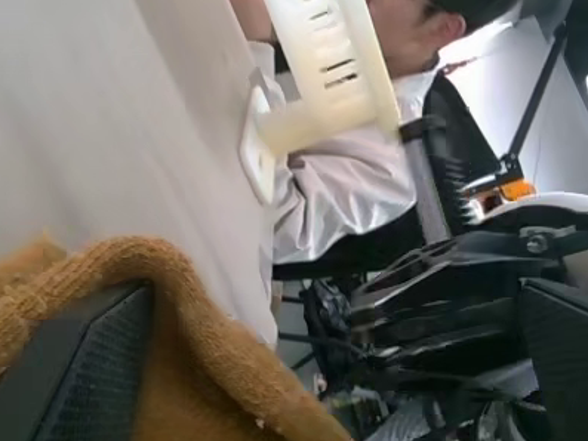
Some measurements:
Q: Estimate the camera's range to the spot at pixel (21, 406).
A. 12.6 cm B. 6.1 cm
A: B
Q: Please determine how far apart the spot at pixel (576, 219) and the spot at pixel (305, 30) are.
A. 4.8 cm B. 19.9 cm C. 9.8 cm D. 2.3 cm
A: B
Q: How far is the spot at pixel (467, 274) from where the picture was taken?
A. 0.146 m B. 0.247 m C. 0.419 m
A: A
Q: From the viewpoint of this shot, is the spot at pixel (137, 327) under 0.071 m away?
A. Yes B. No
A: B
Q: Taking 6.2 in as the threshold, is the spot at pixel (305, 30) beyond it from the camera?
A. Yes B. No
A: A
